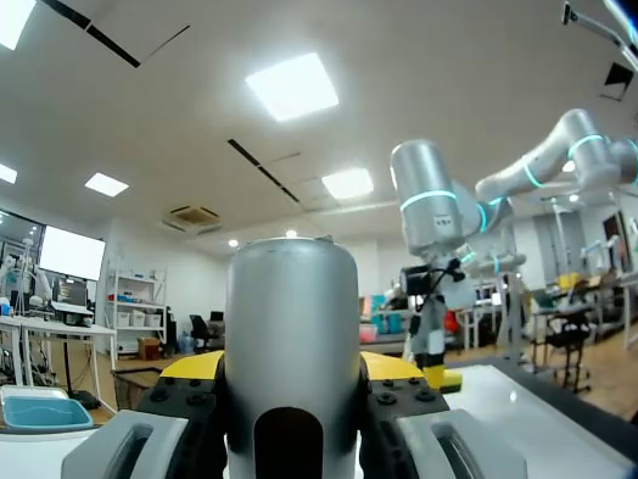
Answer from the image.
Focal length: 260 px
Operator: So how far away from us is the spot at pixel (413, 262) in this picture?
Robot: The depth is 5.128 metres.
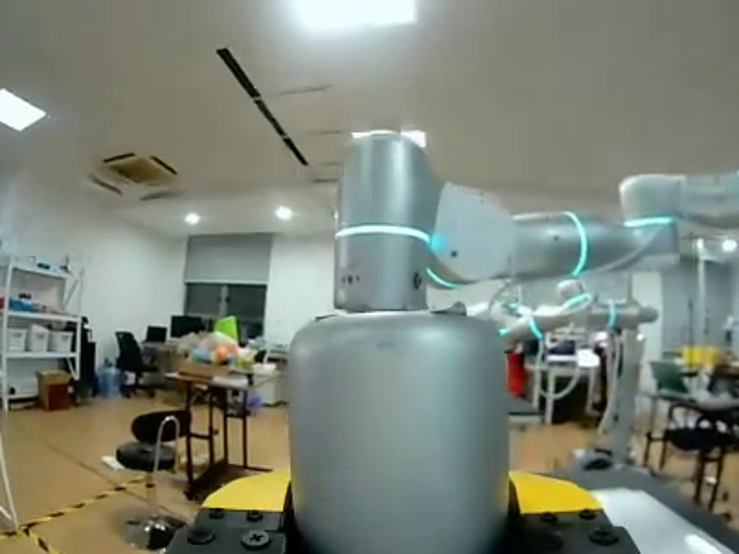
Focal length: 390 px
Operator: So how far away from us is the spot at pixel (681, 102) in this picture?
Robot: The depth is 1.846 metres.
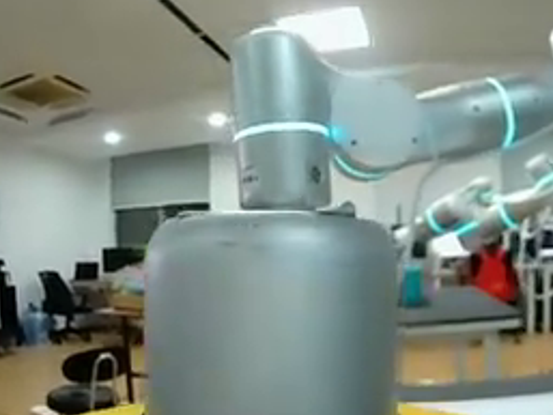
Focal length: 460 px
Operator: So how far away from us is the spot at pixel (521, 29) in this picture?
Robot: The depth is 3.029 metres.
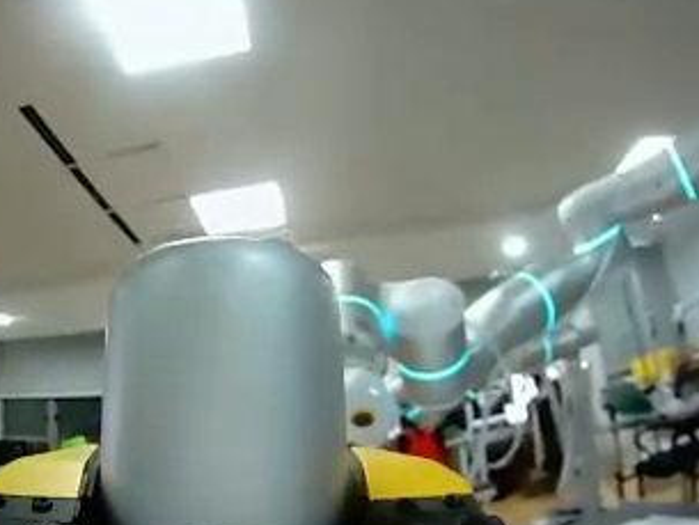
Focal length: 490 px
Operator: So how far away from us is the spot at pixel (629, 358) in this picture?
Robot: The depth is 5.097 metres.
